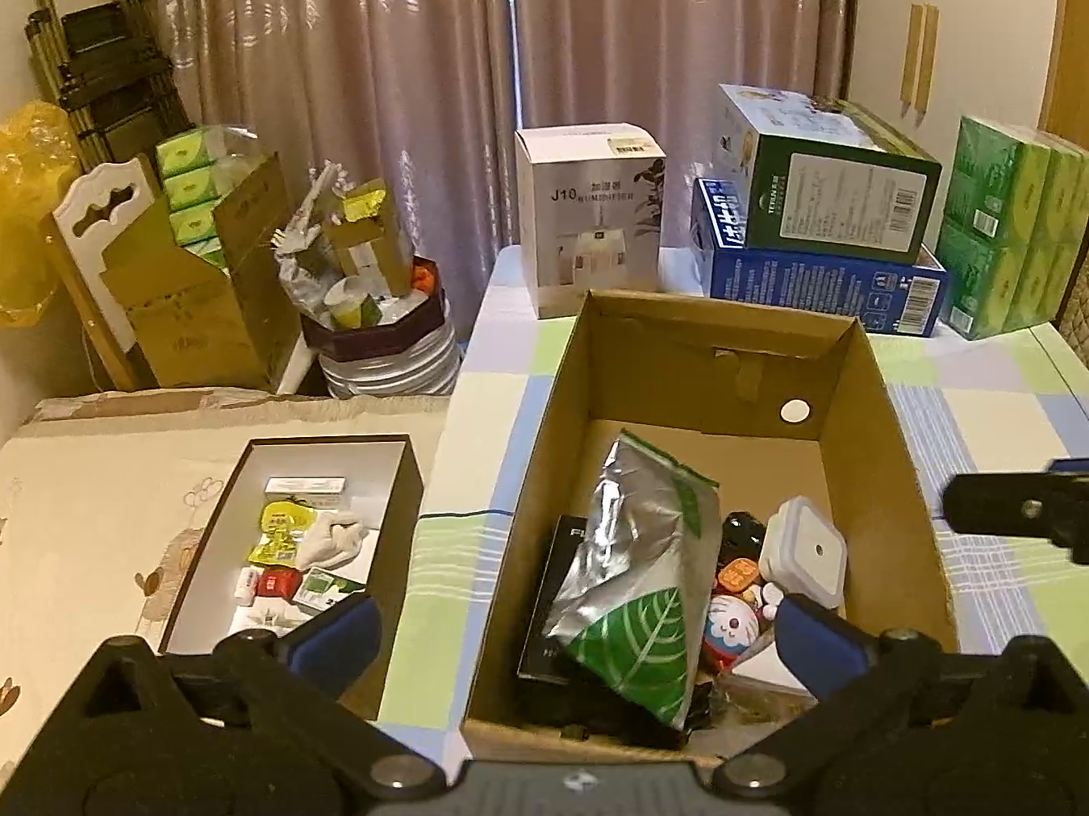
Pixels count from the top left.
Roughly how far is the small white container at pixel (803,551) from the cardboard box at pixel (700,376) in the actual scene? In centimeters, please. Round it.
about 17 centimetres

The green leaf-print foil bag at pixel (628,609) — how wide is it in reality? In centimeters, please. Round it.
about 7 centimetres

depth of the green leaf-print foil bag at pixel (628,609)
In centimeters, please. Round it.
about 27 centimetres

